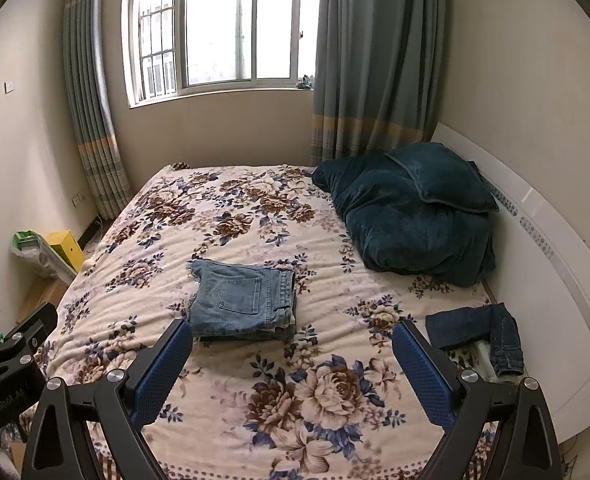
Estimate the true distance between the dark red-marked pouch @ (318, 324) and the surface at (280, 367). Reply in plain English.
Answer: I can't spot any dark red-marked pouch.
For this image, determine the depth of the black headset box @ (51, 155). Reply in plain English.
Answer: No black headset box in view, so I can't say.
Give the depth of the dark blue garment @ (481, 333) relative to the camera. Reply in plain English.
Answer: Its depth is about 24 inches.
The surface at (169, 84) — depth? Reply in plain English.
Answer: Approximately 61 inches.
